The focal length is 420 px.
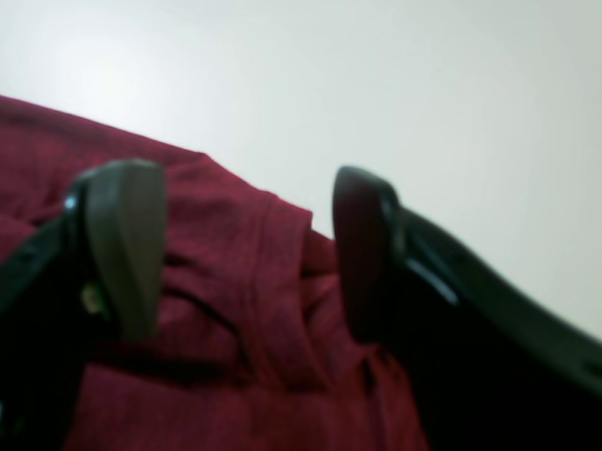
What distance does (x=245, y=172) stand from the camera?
19.1 cm

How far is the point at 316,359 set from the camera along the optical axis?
14.7 centimetres

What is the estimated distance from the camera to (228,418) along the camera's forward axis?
0.148 metres

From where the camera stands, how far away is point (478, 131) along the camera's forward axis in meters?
0.214

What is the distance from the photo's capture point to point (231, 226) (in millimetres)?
151

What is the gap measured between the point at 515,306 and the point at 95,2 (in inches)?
9.22

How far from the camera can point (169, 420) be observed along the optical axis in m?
0.143

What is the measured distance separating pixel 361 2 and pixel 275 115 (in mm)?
82

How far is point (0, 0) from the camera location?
7.83 inches

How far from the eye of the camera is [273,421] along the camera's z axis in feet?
0.495

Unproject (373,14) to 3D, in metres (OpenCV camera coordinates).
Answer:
(0.037, -0.110, 0.226)

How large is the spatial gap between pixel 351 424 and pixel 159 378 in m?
0.072

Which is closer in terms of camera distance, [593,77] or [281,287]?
[281,287]

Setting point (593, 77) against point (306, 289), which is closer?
point (306, 289)

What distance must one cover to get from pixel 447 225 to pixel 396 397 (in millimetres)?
80

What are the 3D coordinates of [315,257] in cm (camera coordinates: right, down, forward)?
(0.5, 1.2, 16.3)
